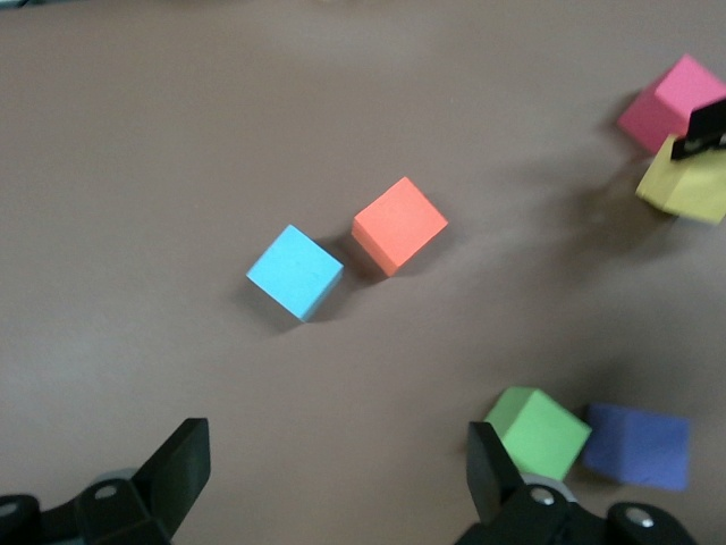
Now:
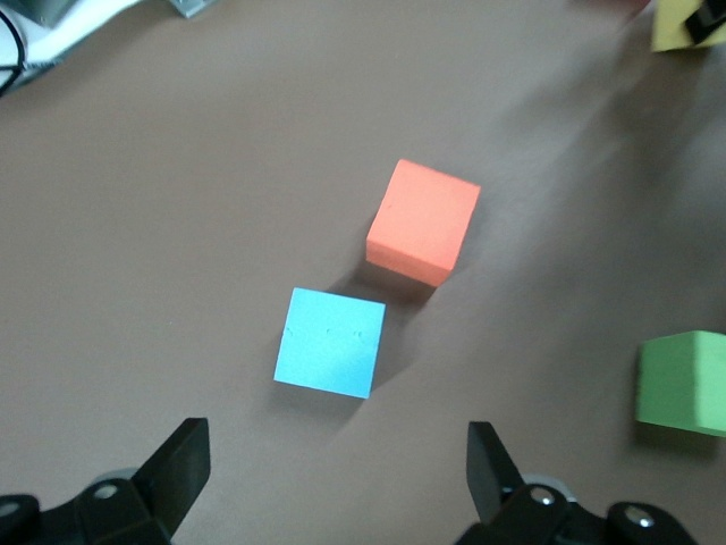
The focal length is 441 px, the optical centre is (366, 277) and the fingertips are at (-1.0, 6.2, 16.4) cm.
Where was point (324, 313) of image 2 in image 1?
[300, 251]
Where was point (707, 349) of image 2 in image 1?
[532, 403]
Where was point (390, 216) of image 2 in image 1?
[378, 211]
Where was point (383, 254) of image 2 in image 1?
[362, 234]
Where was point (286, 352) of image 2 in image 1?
[262, 262]
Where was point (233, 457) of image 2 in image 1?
[192, 316]
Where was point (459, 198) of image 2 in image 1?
[430, 222]
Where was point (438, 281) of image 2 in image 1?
[390, 272]
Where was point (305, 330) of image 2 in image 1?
[282, 255]
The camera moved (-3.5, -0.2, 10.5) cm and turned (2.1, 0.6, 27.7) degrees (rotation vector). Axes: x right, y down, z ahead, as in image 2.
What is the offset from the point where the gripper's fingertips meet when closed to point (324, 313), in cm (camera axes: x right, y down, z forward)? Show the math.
Same point in image 1: (300, 251)
Lens distortion: small
Corrected for the turn = (300, 251) rotated by (-2.1, -0.6, -27.7) degrees = (295, 301)
Shift in x = 295 - 324 = -29 px
Pixels from centre = 295 - 366 = -71 px
Depth = (focal length * move right - pixels from centre * move ahead) / shift = (441 * (-3.5) - (-71) * 10.5) / (-29) = (-1543.5 - (-745.5)) / (-29) = -798 / (-29) = 27.5 cm
Right of the camera = (x - centre x) * depth / focal length = (324 - 366) * 27.5 / 441 = -2.6 cm
Down from the camera = (y - centre y) * depth / focal length = (313 - 277) * 27.5 / 441 = 2.2 cm
Offset = (right, down, depth) - fingertips = (-2.6, 2.2, 27.5) - (-1.0, 6.2, 16.4) = (-1.6, -4.0, 11.1) cm
If I closed now, would that point be between the fingertips? no
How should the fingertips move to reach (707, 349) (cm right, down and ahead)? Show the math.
Same point in image 1: (532, 403)
Lens distortion: small
Corrected for the turn = (532, 403) rotated by (-2.1, -0.6, -27.7) degrees = (572, 328)
Shift in x = 572 - 707 = -135 px
Pixels from centre = 572 - 366 = 206 px
Depth = (focal length * move right - pixels from centre * move ahead) / shift = (441 * (-3.5) - 206 * 10.5) / (-135) = (-1543.5 - 2163) / (-135) = -3706.5 / (-135) = 27.5 cm
Right of the camera ~ 21.5 cm
Down from the camera ~ 4.5 cm
Offset = (right, down, depth) - fingertips = (21.5, 4.5, 27.5) - (-1.0, 6.2, 16.4) = (22.5, -1.7, 11.1) cm
If I closed now, would that point be between the fingertips? no
